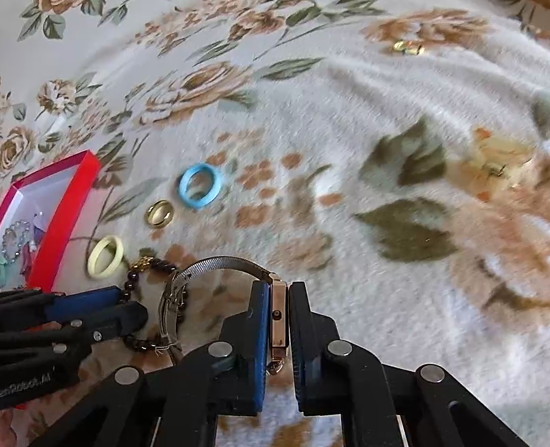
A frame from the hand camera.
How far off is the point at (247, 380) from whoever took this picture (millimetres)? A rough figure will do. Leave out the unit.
73
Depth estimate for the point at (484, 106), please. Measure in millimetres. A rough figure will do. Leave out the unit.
161
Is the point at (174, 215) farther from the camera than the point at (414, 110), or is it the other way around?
point at (174, 215)
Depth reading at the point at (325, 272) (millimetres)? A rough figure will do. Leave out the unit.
145
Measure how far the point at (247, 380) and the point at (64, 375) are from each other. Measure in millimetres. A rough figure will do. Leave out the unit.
89
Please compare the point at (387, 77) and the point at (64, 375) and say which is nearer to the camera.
point at (64, 375)
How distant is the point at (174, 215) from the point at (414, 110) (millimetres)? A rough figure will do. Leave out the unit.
187
